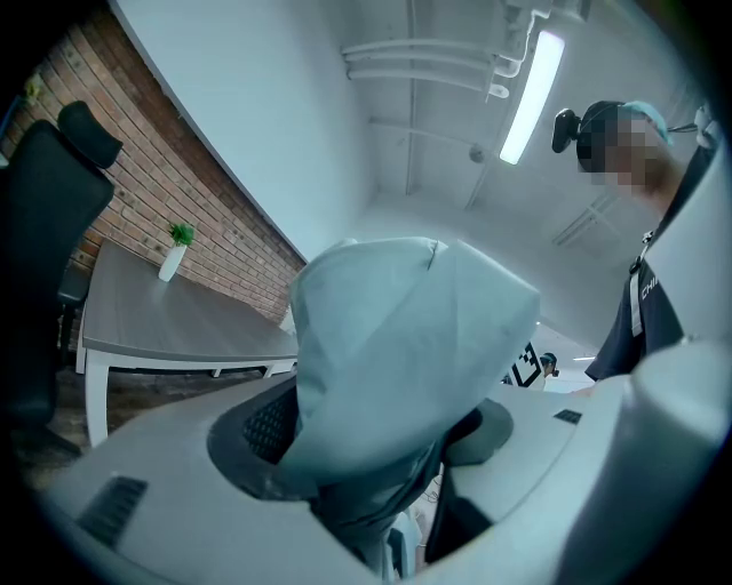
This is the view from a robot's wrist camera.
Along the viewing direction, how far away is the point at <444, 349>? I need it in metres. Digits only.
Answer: 0.07
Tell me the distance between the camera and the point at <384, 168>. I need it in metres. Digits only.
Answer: 2.18
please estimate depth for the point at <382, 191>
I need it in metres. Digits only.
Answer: 2.57
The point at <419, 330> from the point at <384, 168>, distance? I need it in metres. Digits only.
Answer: 2.76
